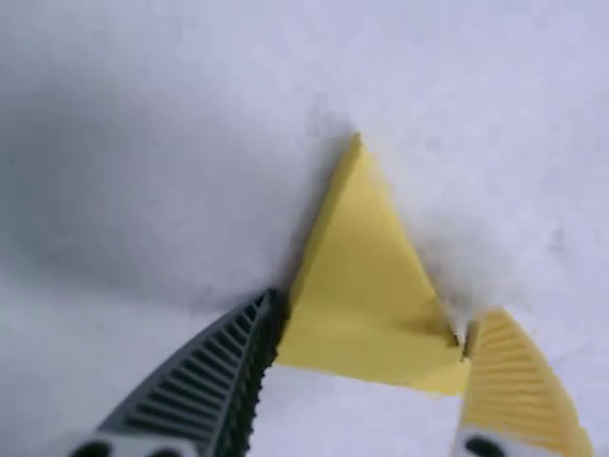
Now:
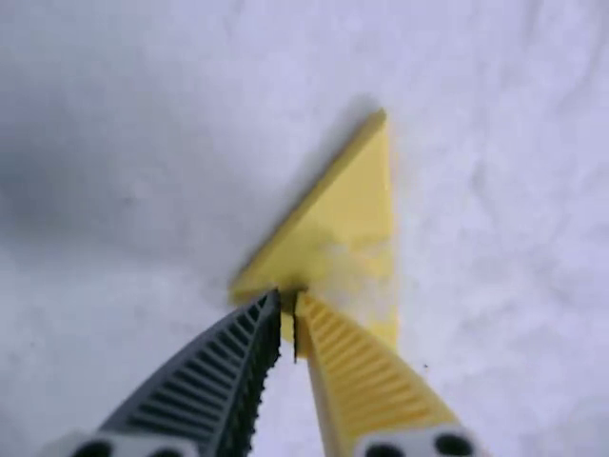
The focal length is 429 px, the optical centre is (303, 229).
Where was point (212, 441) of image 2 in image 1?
on the gripper
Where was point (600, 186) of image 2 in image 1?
out of view
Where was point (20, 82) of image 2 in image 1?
[107, 210]
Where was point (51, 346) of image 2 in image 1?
hidden
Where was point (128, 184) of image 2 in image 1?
[210, 279]
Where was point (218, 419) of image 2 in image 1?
on the gripper
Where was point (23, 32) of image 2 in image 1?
[107, 170]
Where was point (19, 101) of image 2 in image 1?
[107, 225]
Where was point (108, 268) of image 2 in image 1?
hidden
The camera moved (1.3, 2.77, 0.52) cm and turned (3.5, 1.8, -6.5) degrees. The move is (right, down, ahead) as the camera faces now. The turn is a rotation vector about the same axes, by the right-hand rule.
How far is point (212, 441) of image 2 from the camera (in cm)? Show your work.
Match in image 1: it moves with the camera, so can't triangulate
Depth ≈ 7.7 cm
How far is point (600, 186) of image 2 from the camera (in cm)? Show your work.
Match in image 1: out of view, so can't triangulate
Depth ≈ 10.5 cm
